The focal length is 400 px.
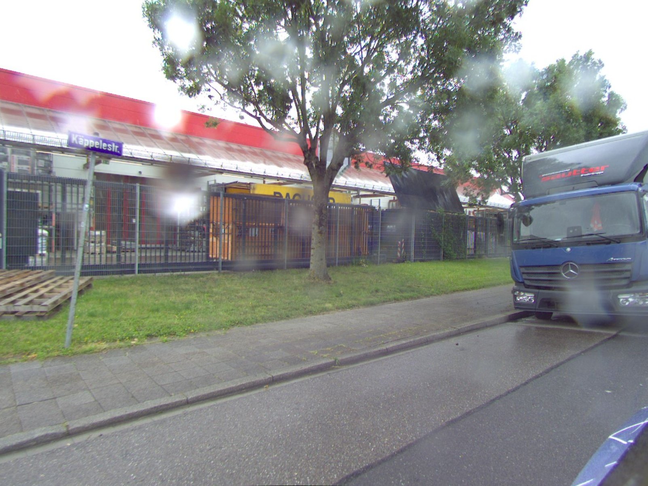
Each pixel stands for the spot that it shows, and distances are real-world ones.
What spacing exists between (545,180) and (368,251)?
9642 mm

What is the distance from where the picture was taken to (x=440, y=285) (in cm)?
1201

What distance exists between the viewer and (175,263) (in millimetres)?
11407

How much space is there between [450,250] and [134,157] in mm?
16486

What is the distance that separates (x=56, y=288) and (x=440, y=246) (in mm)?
17541

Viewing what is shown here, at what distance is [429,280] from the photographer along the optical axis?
13.0 metres

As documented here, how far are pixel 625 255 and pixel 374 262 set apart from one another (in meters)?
10.5

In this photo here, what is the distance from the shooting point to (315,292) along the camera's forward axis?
31.3ft

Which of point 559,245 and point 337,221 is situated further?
point 337,221

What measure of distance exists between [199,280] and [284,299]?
2.99 meters

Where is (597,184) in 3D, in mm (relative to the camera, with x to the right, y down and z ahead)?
(5407, -1109, 8328)

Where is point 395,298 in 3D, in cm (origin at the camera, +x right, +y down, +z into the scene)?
(173, 129, 994)

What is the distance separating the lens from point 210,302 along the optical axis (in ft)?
25.9

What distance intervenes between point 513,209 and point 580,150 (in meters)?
1.80

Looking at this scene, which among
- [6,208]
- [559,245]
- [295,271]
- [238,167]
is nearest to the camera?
[559,245]

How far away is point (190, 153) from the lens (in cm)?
2597

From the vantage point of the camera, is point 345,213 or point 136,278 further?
point 345,213

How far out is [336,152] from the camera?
10.9 metres

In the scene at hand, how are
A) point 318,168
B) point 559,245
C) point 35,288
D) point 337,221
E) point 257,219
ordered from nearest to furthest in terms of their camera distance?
point 35,288 < point 559,245 < point 318,168 < point 257,219 < point 337,221

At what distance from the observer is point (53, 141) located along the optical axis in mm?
16884

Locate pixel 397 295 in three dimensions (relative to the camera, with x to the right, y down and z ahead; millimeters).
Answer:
(1807, 1246, 10181)

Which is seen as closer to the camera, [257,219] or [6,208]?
[6,208]

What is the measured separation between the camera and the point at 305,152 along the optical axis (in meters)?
11.0
